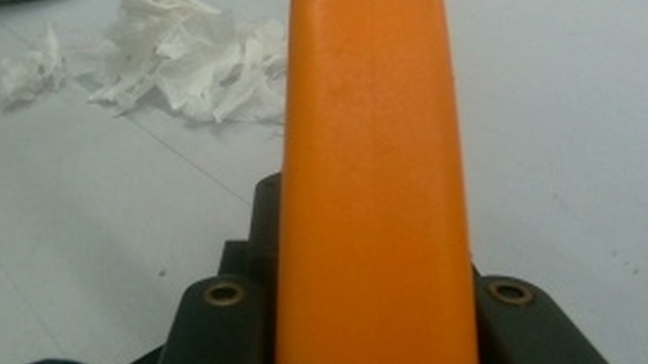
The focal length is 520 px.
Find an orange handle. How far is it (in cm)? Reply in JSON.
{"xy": [377, 308], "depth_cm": 6.6}
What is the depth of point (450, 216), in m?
0.069
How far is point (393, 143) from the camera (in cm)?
7.2
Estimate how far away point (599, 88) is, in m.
0.265
